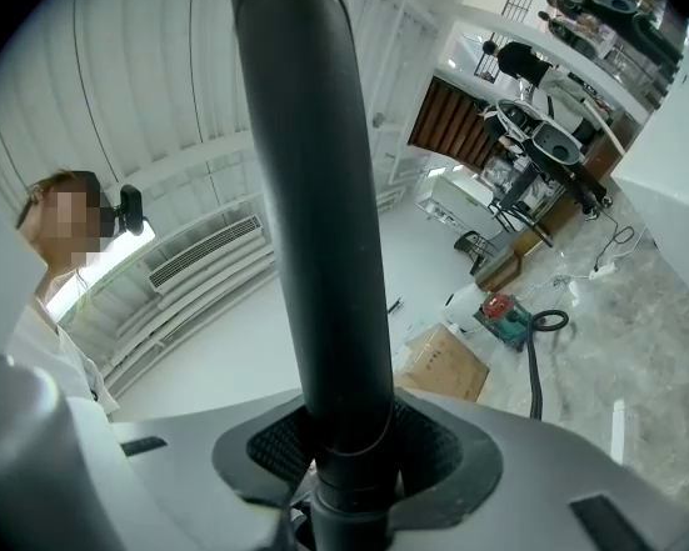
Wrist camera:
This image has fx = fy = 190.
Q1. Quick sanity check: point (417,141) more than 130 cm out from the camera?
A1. yes

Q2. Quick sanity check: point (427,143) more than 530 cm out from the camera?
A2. no

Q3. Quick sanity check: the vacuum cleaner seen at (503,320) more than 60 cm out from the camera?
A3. yes

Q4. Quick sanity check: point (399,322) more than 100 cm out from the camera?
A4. yes

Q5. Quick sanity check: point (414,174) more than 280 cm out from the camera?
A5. yes

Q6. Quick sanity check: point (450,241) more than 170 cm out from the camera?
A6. yes

